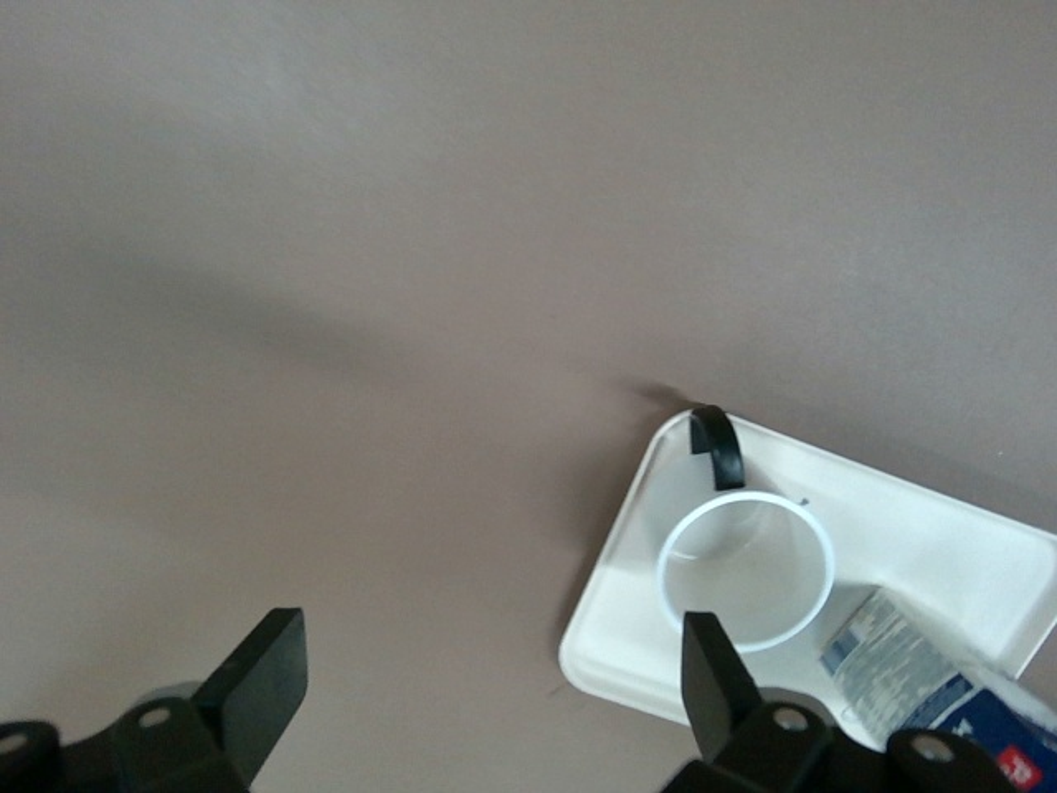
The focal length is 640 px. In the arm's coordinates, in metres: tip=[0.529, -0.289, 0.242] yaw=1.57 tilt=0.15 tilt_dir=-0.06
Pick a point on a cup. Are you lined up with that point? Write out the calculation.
Cup: pixel (747, 557)
Going straight down, the gripper lands at: (520, 408)
Error right in the picture ≈ 0.143 m
Error up in the picture ≈ -0.097 m
Picture right, in the arm's axes = (cos(yaw), sin(yaw)) = (cos(1.57), sin(1.57)) = (0.001, 1.000)
Picture up, in the arm's axes = (-sin(yaw), cos(yaw)) = (-1.000, 0.001)
Move = error right × picture right + error up × picture up = 0.143 × (0.001, 1.000) + (-0.097) × (-1.000, 0.001) = (0.097, 0.143) m
Target = tip + move = (0.529, -0.289) + (0.097, 0.143) = (0.626, -0.146) m
Length of the move = √(0.097² + 0.143²) = 0.173 m
Lined up (within 0.02 m)? 0.173 ≥ 0.02, so no
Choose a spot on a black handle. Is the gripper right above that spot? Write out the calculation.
Black handle: pixel (714, 436)
Going straight down, the gripper lands at: (520, 408)
Error right in the picture ≈ 0.103 m
Error up in the picture ≈ 0.001 m
Picture right, in the arm's axes = (cos(yaw), sin(yaw)) = (cos(1.57), sin(1.57)) = (0.001, 1.000)
Picture up, in the arm's axes = (-sin(yaw), cos(yaw)) = (-1.000, 0.001)
Move = error right × picture right + error up × picture up = 0.103 × (0.001, 1.000) + 0.001 × (-1.000, 0.001) = (-0.001, 0.103) m
Target = tip + move = (0.529, -0.289) + (-0.001, 0.103) = (0.528, -0.186) m
Length of the move = √((-0.001)² + 0.103²) = 0.103 m
Lined up (within 0.02 m)? 0.103 ≥ 0.02, so no
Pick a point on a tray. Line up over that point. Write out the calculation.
Tray: pixel (978, 569)
Going straight down, the gripper lands at: (520, 408)
Error right in the picture ≈ 0.303 m
Error up in the picture ≈ -0.115 m
Picture right, in the arm's axes = (cos(yaw), sin(yaw)) = (cos(1.57), sin(1.57)) = (0.001, 1.000)
Picture up, in the arm's axes = (-sin(yaw), cos(yaw)) = (-1.000, 0.001)
Move = error right × picture right + error up × picture up = 0.303 × (0.001, 1.000) + (-0.115) × (-1.000, 0.001) = (0.115, 0.303) m
Target = tip + move = (0.529, -0.289) + (0.115, 0.303) = (0.644, 0.014) m
Length of the move = √(0.115² + 0.303²) = 0.324 m
Lined up before moving (within 0.02 m)? 0.324 ≥ 0.02, so no
